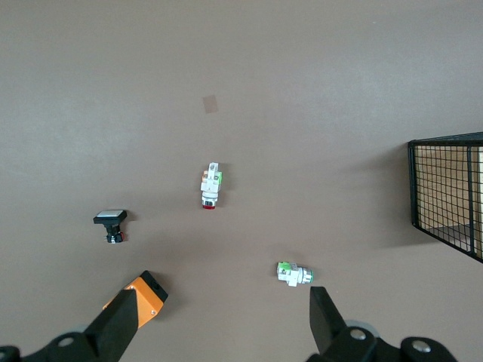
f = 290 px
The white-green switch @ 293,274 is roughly 1.5 inches across.
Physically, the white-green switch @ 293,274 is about 2.7 inches in length.
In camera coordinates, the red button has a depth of 20.1 inches.
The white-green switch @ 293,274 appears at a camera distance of 20.5 inches.
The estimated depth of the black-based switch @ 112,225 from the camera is 21.1 inches.
